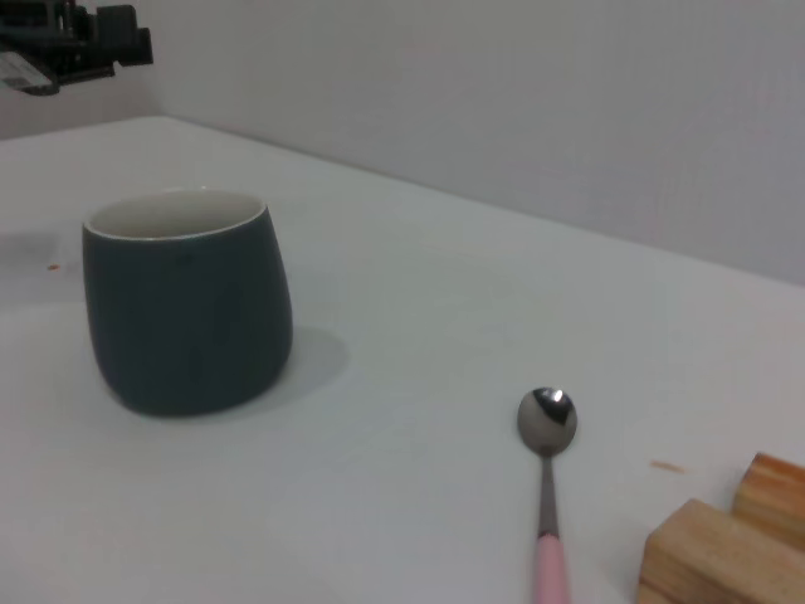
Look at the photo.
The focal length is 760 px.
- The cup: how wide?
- 9.0cm
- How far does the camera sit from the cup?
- 32.8cm
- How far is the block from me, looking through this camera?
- 23.0cm
